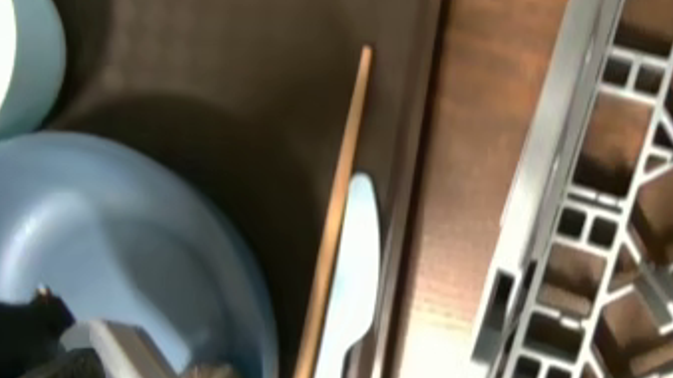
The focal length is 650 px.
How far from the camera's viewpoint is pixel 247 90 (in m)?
0.33

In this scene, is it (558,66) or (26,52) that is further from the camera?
(26,52)

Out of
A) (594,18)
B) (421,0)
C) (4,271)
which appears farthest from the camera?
(4,271)

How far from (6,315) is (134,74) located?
180 millimetres

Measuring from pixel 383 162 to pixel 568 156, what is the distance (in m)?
0.10

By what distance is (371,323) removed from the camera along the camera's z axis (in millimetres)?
304

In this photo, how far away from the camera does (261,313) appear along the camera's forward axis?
31.2cm

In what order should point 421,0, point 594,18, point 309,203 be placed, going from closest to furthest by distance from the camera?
point 594,18 < point 421,0 < point 309,203

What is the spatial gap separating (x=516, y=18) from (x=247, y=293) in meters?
0.18

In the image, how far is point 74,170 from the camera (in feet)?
1.08

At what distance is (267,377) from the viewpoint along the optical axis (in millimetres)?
310

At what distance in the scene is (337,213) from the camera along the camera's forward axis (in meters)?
0.31

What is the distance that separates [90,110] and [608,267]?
0.27 m

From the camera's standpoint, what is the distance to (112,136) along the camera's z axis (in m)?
0.35

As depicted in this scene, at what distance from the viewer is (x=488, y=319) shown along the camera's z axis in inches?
7.85

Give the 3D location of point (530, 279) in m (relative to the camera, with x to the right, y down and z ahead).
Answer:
(0.084, 0.039, 0.272)

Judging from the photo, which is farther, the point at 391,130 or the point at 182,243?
the point at 182,243

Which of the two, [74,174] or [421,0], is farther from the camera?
[74,174]

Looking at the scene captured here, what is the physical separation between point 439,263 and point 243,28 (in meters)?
0.15

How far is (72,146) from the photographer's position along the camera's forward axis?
313 mm

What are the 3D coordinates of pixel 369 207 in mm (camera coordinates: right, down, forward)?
(16, 9, 304)

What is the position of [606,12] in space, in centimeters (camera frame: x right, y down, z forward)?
(9.3, -6.1, 21.0)

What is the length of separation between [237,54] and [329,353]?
15.1 cm
